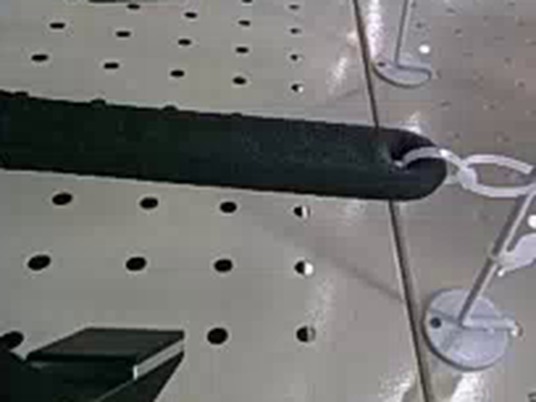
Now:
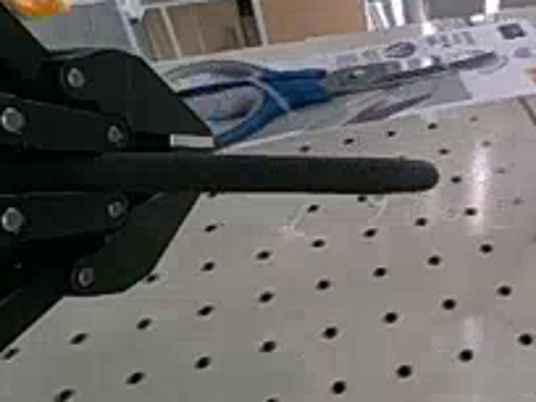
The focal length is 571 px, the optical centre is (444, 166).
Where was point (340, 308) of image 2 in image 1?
hidden
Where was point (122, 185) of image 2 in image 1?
on the gripper
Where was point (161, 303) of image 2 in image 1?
out of view
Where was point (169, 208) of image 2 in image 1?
on the gripper
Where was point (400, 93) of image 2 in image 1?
out of view
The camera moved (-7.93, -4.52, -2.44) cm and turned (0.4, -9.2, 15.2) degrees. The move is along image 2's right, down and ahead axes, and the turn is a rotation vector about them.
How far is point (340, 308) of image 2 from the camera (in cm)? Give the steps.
Match in image 1: hidden, so can't triangulate
Estimated depth ≈ 27.7 cm
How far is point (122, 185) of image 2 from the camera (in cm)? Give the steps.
Match in image 1: it moves with the camera, so can't triangulate
Estimated depth ≈ 10.9 cm
